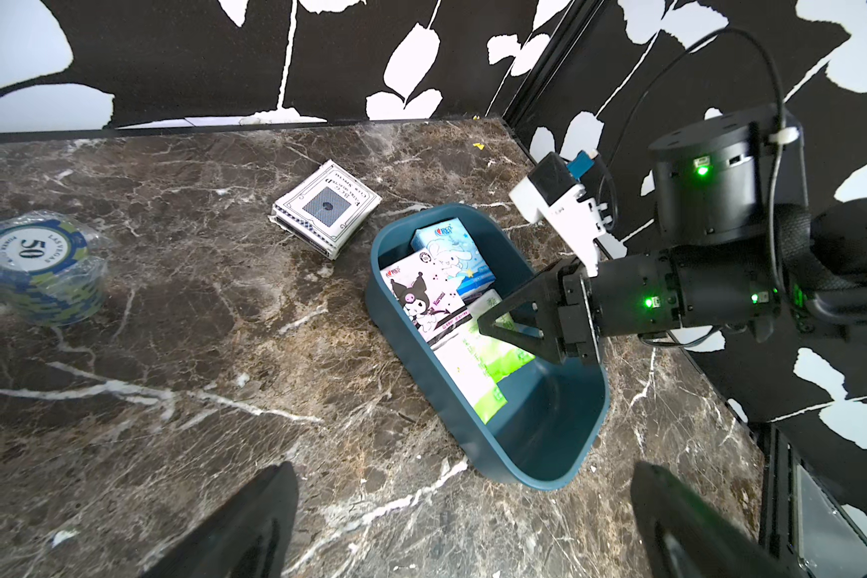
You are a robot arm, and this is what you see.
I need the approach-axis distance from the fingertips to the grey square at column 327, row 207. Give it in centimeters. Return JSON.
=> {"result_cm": 26.2}
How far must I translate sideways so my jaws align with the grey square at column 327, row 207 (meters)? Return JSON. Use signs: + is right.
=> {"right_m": -0.138}
